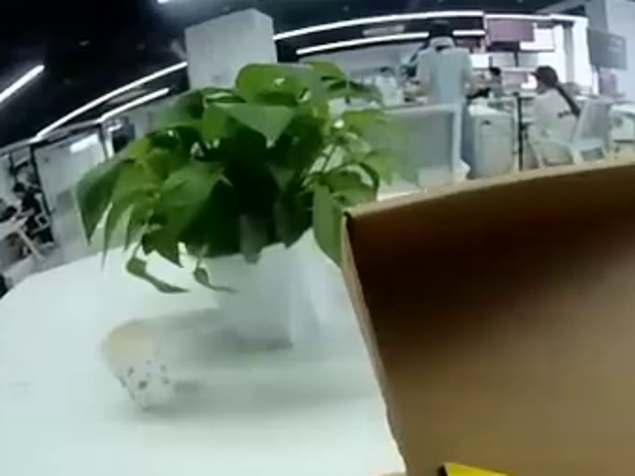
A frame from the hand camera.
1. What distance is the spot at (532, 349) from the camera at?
approximately 0.13 metres
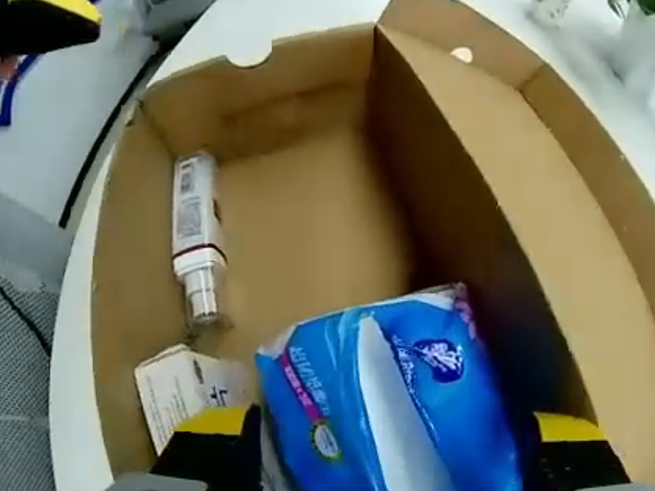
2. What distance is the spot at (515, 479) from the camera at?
approximately 0.09 metres
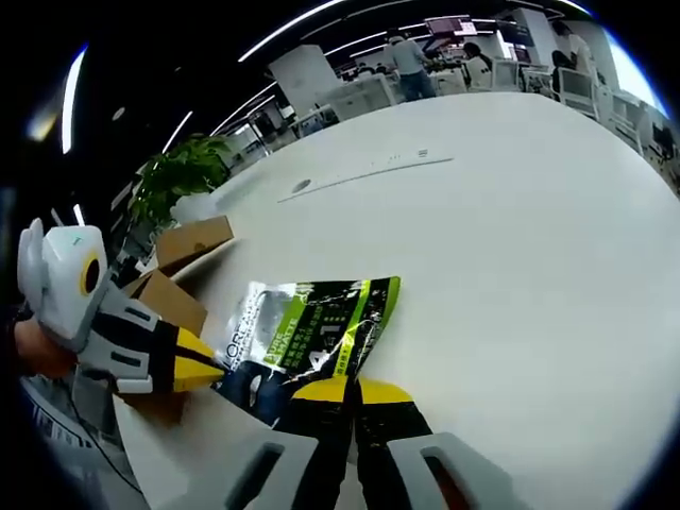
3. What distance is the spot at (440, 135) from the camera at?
approximately 0.31 metres
